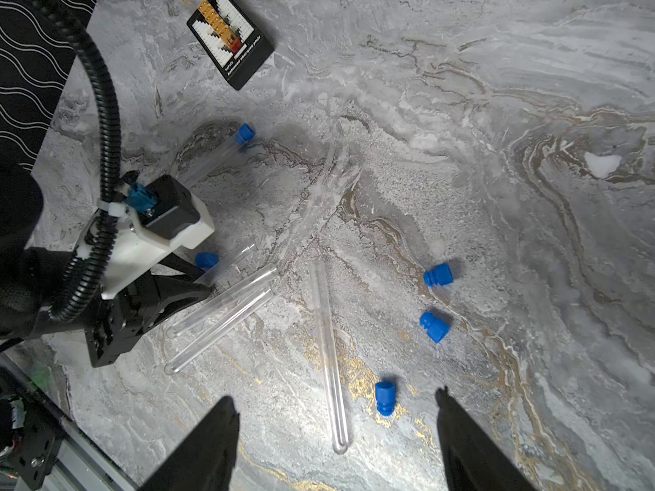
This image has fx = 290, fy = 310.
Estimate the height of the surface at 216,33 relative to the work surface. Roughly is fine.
2 centimeters
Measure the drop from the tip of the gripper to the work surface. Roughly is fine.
15 centimeters
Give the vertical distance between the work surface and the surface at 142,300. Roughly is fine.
8 centimeters
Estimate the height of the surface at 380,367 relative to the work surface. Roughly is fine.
0 centimeters
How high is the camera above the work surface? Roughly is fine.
25 centimeters
